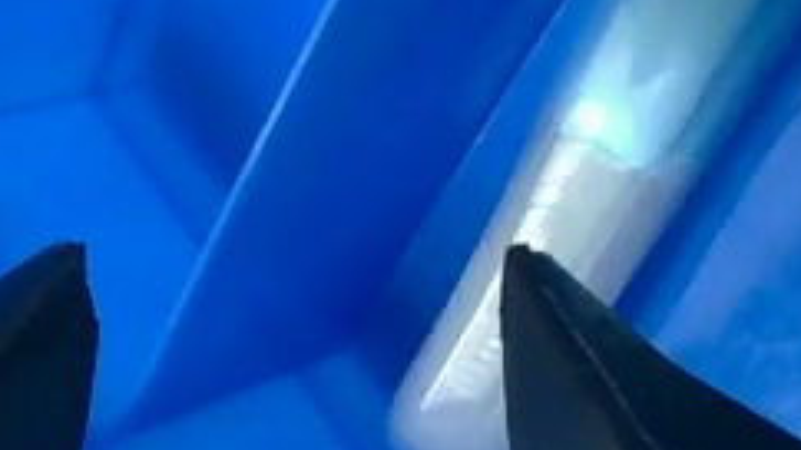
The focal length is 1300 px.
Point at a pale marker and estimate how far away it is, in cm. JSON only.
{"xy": [630, 157], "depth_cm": 19.3}
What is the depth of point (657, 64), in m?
0.19
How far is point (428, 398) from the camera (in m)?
0.23
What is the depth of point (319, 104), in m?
0.19
